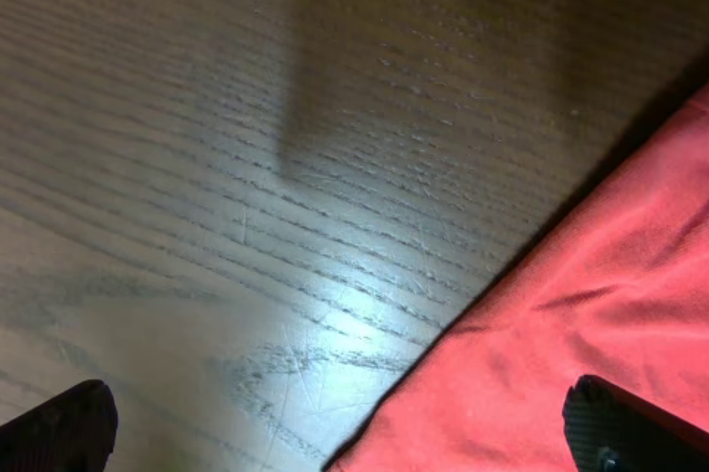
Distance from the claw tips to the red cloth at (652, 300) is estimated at 119 millimetres.
